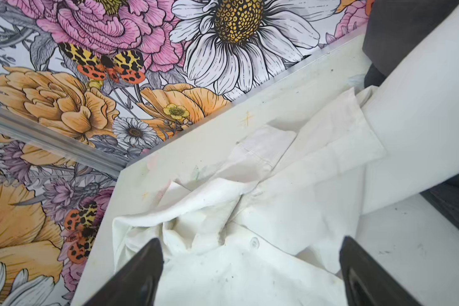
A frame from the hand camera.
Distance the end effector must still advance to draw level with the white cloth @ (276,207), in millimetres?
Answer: In the pointing direction, the distance still to close between the jaws and the white cloth @ (276,207) is 113 millimetres.
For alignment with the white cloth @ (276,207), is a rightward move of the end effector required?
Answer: yes
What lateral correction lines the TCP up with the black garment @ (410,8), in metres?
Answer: Taken left-right from the claw, the black garment @ (410,8) is located 0.185 metres right.
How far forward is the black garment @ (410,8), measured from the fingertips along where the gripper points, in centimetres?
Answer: Looking down the gripper's axis, the fingertips are behind the black garment @ (410,8) by 20.8 centimetres.
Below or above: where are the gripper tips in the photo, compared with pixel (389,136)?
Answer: The gripper tips appear below pixel (389,136) in the photo.
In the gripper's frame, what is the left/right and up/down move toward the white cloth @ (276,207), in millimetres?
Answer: In the tool frame, pointing the fingers straight at the white cloth @ (276,207) calls for a shift of 31 millimetres right and 93 millimetres down.
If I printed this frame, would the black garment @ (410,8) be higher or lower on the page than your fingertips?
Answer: The black garment @ (410,8) is higher in the frame.
